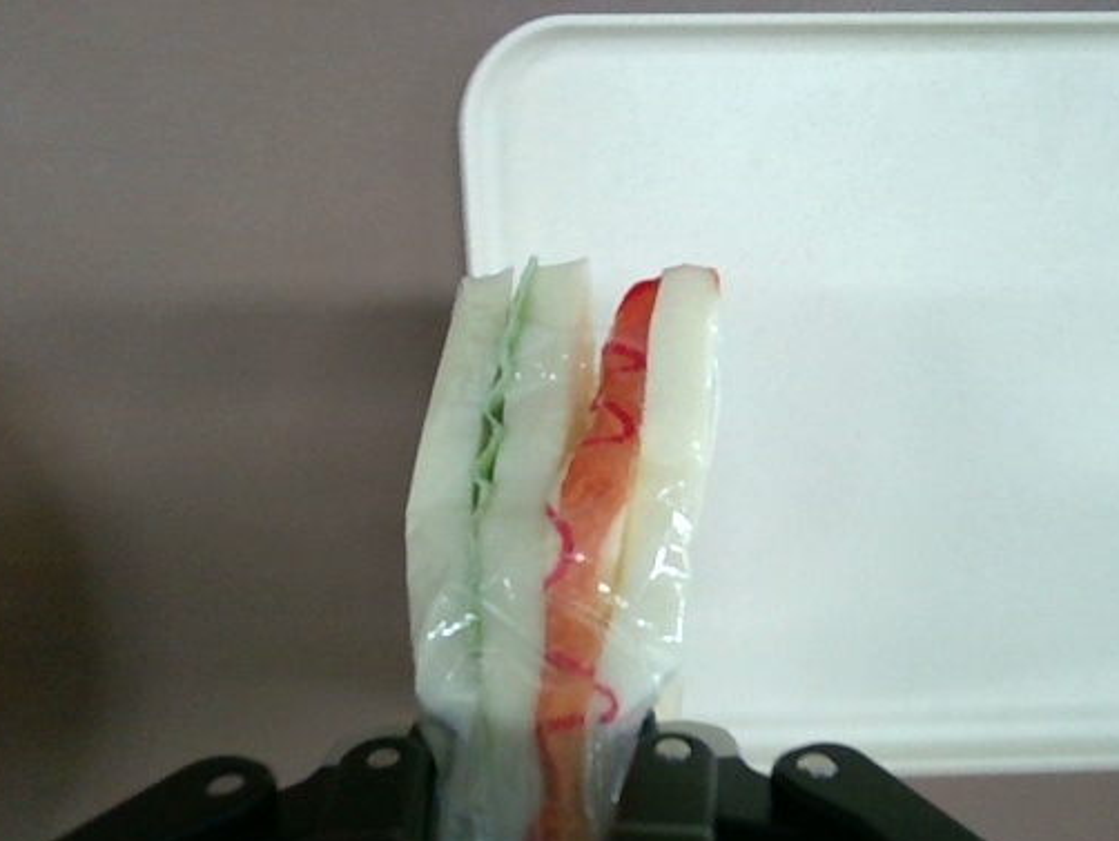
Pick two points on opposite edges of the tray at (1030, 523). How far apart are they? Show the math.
True size ≈ 27.7 cm
Edges: (910, 16), (914, 773)
Size in pixels = √((914 − 910)² + (773 − 16)²) = 757 px
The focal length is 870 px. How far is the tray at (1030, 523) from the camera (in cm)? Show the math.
Distance = focal length × true size ÷ size in pixels = 870 × 27.7 ÷ 757 = 31.8 cm
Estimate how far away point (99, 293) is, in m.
0.291
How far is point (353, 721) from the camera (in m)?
0.332
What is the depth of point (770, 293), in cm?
29.2
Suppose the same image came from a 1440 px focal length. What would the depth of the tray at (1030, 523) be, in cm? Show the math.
Distance = focal length × true size ÷ size in pixels = 1440 × 27.7 ÷ 757 = 52.7 cm
